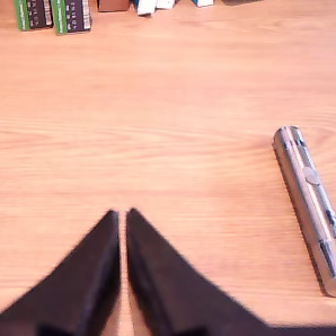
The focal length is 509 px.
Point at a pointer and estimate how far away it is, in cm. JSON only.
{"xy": [316, 211], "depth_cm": 26.4}
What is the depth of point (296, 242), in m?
0.267
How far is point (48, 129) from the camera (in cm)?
35.1
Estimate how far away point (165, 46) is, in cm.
43.5
